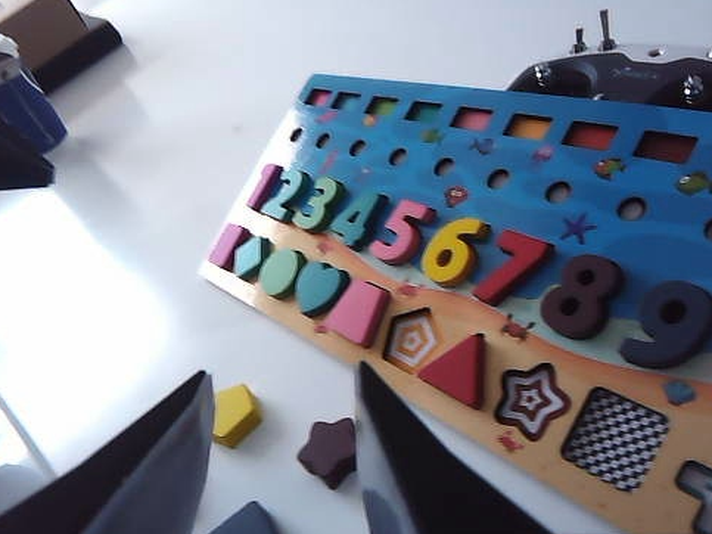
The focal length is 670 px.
depth of the remote controller located at column 646, row 73 (millimeters) = 407
d_depth(the spot at column 218, row 283, the spot at column 468, row 160) (millimeters) = 82
the spot at column 298, row 173 distance to camera (millimeters) = 488
farther from viewpoint the spot at column 640, row 93 vs the spot at column 621, row 329 = spot at column 640, row 93
the remote controller located at column 646, row 73–the spot at column 304, row 158 distance (millimeters) = 232
